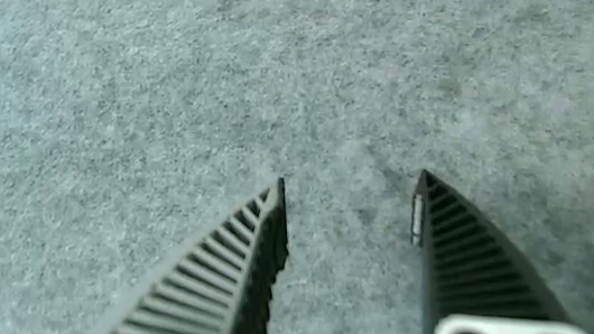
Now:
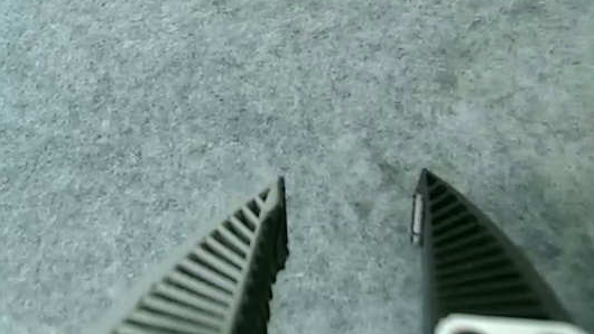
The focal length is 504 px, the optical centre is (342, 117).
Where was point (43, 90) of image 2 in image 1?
[48, 95]
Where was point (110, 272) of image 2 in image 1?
[114, 277]
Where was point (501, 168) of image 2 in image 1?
[504, 175]
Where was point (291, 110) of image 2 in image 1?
[295, 116]
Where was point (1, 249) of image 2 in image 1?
[5, 253]
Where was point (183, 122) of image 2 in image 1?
[187, 128]
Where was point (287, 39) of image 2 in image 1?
[291, 46]
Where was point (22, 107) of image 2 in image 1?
[28, 112]
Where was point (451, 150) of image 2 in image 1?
[454, 157]
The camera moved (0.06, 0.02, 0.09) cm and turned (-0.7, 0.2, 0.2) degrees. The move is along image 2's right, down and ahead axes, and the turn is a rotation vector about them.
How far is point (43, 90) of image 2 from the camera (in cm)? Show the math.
In image 1: (48, 95)
Lens distortion: small
Corrected for the turn = (48, 95) rotated by (0.7, -0.2, -0.2) degrees = (45, 90)
Disparity in x = 45 − 43 = 2 px, too small to triangulate
Depth ≈ 24.4 cm
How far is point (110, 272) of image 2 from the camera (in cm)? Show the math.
In image 1: (114, 277)
Lens distortion: small
Corrected for the turn = (114, 277) rotated by (0.7, -0.2, -0.2) degrees = (113, 271)
Disparity in x = 113 − 110 = 3 px, too small to triangulate
Depth ≈ 19.0 cm
